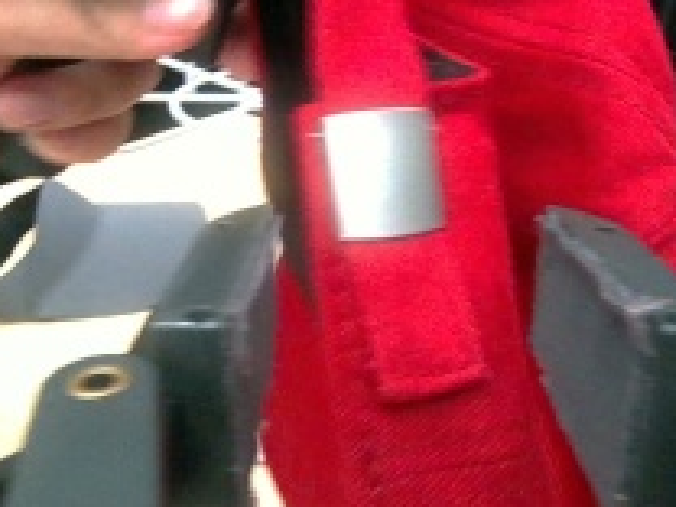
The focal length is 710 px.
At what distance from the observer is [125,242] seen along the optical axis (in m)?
0.554

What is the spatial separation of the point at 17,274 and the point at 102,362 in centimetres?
48.5

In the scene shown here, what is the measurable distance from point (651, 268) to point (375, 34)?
0.058 m

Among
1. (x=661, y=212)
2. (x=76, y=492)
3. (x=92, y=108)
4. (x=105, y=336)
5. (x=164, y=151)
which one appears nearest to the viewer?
(x=76, y=492)

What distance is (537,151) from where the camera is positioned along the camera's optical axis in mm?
142

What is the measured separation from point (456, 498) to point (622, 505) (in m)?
0.037

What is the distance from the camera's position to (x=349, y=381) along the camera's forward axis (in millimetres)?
111

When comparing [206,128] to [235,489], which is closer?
[235,489]

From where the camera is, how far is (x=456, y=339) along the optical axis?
11.0 centimetres

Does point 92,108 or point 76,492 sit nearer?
point 76,492

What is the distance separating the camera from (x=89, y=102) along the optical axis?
0.588ft

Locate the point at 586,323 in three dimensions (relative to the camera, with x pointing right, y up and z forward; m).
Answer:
(0.030, -0.008, 0.085)

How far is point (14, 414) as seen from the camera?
1.450 ft

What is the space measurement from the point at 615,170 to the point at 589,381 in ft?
0.219

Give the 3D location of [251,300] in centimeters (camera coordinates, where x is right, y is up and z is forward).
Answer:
(-1.0, -0.5, 7.9)

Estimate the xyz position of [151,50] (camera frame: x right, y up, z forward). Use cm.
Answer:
(-4.0, 4.4, 15.1)

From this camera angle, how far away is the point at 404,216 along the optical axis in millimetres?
112

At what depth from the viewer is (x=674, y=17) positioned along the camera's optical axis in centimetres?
154.6

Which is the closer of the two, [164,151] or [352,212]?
[352,212]

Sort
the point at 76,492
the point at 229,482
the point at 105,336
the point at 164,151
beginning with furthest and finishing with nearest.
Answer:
1. the point at 164,151
2. the point at 105,336
3. the point at 229,482
4. the point at 76,492

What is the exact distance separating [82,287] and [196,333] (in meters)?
0.489

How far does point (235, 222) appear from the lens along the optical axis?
101 mm
